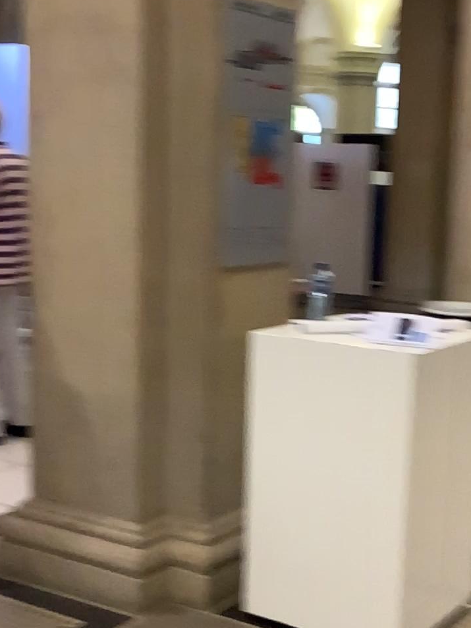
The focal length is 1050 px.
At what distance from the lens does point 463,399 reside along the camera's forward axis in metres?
3.33

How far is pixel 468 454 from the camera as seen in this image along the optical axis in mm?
3420

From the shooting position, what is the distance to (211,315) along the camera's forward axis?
3673mm

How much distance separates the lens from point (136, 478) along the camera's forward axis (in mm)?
3690

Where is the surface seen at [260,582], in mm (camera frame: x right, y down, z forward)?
(83, 904, 3512)

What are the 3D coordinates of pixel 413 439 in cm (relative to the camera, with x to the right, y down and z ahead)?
(54, 38, 314)

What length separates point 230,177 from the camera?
3.72 metres

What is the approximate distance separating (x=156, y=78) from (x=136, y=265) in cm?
62

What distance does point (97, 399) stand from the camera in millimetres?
3759

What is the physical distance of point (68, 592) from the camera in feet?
12.3

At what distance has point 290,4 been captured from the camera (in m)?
3.81

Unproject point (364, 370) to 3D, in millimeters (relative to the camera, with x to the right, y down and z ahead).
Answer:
(390, 170, 3177)

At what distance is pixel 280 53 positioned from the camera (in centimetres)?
378
